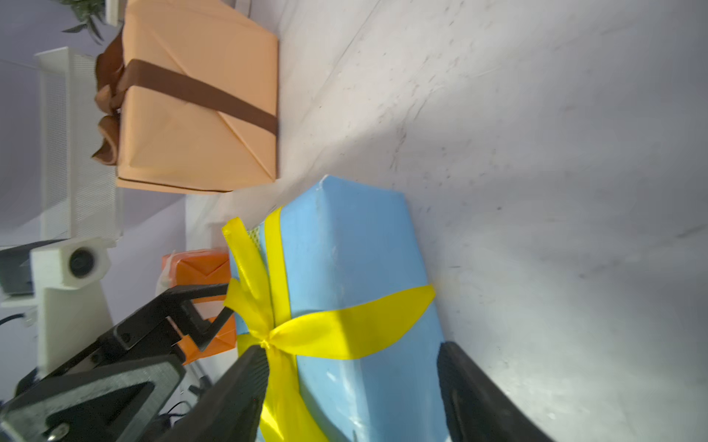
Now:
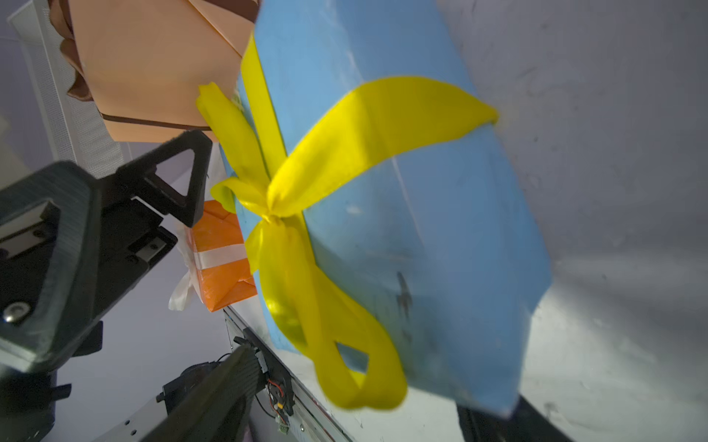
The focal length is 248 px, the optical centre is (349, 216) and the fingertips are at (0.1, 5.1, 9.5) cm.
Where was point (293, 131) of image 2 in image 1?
[298, 295]
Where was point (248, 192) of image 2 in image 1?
[254, 320]
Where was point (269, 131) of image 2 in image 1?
[279, 283]
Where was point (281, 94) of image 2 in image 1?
[294, 267]
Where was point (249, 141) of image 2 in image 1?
[261, 276]
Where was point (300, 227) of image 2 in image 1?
[292, 363]
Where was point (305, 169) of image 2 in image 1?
[303, 332]
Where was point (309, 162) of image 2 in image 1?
[307, 330]
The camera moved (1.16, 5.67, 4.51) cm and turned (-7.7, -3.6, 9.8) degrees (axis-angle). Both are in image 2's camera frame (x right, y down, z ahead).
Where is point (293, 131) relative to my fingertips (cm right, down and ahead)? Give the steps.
Same point in image 1: (298, 295)
Lens distortion: small, but non-square pixels can throw off triangulation
Depth ~ 8.7 cm
Right of the camera ~ -2.0 cm
Down from the camera ~ -2.8 cm
From the fingertips = (right, down, depth) - fingertips = (-2.0, -2.8, 8.7) - (0.1, 5.1, 9.5) = (-2.1, -7.9, -0.8) cm
Between the fingers? no
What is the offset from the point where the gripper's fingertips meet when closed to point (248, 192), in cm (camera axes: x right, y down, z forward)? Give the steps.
Same point in image 1: (254, 320)
Lens distortion: small, but non-square pixels can throw off triangulation
Depth ~ 10.7 cm
Right of the camera = (x - centre x) * depth / focal length = (248 - 349) * 10.7 / 248 = -4.4 cm
Down from the camera = (y - centre y) * depth / focal length = (192 - 216) * 10.7 / 248 = -1.0 cm
From the fingertips = (right, down, depth) - fingertips = (-4.4, -1.0, 10.7) - (0.1, 5.1, 9.5) = (-4.5, -6.1, 1.2) cm
Between the fingers? no
